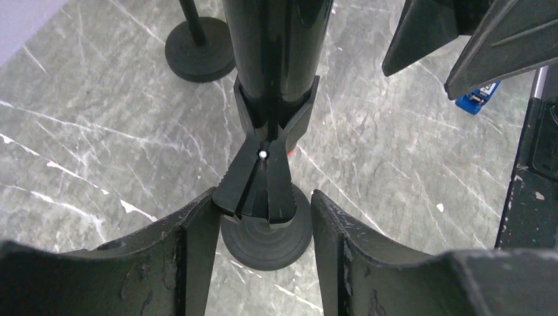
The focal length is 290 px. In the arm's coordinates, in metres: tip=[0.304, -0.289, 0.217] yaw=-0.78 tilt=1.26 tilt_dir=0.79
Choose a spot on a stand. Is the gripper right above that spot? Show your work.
Stand: at (198, 46)
Going straight down, the gripper lands at: (266, 193)
Error right in the picture ≈ -0.110 m
Error up in the picture ≈ 0.258 m
Picture right, in the arm's axes = (cos(yaw), sin(yaw)) = (cos(-0.78), sin(-0.78)) = (0.711, -0.703)
Picture up, in the arm's axes = (-sin(yaw), cos(yaw)) = (0.703, 0.711)
Move = error right · picture right + error up · picture up = -0.110 · (0.711, -0.703) + 0.258 · (0.703, 0.711) = (0.103, 0.261) m
Goal = tip + move = (0.304, -0.289) + (0.103, 0.261) = (0.407, -0.028) m
Distance to move = √(0.103² + 0.261²) = 0.281 m
Lined up (within 0.02 m)? 0.281 ≥ 0.02, so no
